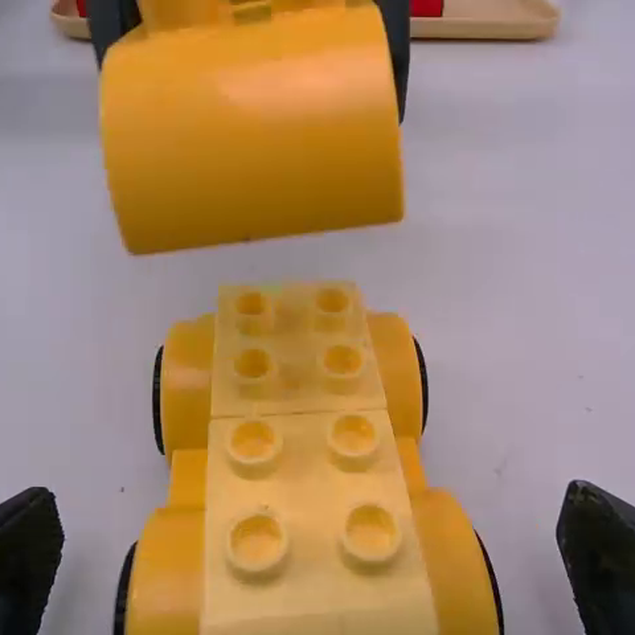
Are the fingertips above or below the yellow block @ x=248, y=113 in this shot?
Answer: below
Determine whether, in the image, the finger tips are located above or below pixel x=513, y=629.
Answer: above
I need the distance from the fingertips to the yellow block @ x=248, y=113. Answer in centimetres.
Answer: 7.0
